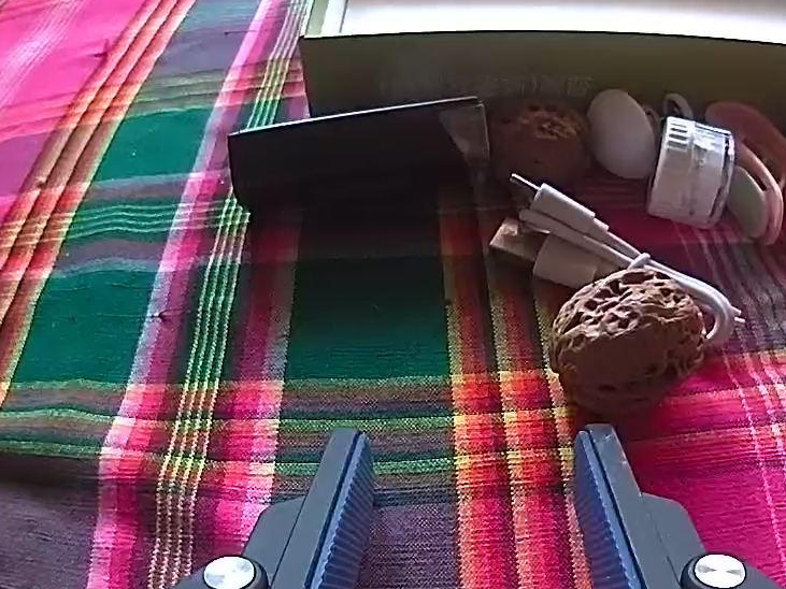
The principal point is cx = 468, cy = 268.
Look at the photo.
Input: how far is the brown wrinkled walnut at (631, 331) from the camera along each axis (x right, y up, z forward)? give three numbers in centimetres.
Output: (2.9, -0.9, 11.9)
